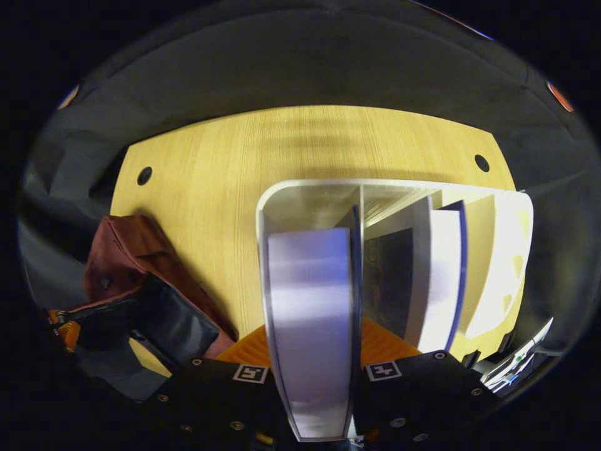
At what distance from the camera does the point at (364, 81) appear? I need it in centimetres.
25.6
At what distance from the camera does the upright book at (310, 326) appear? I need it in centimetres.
8.3
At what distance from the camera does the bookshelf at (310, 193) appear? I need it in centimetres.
16.4
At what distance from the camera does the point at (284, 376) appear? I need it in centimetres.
7.3
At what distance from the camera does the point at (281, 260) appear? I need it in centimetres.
9.4
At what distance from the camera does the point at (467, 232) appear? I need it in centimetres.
9.6
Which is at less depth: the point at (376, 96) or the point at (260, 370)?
point at (260, 370)
